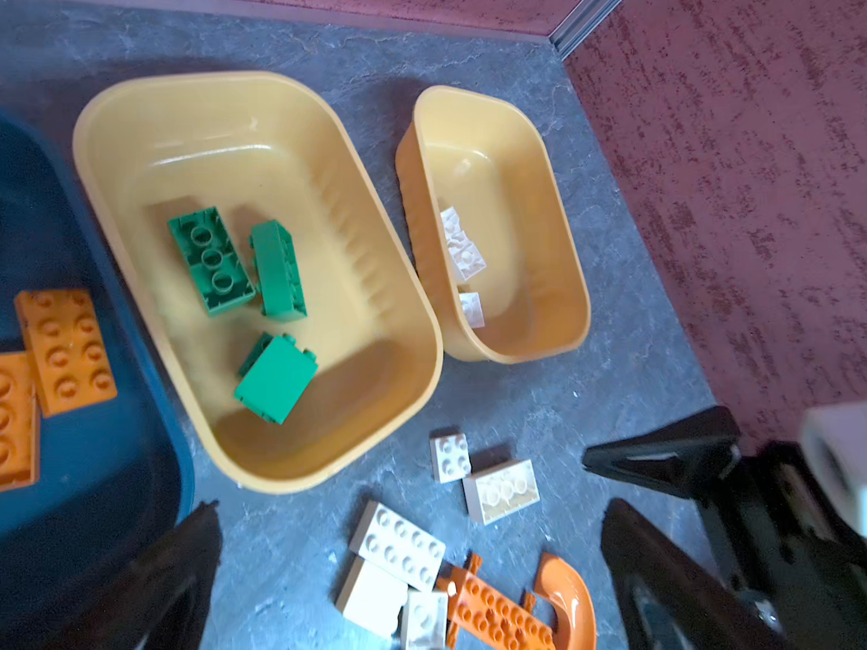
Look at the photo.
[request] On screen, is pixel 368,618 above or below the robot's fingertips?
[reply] Below.
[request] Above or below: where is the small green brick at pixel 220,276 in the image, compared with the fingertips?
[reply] Above.
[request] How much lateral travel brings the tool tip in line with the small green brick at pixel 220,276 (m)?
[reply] Left: 0.129 meters.
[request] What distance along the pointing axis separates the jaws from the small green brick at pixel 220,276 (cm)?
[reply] 18.1 centimeters.
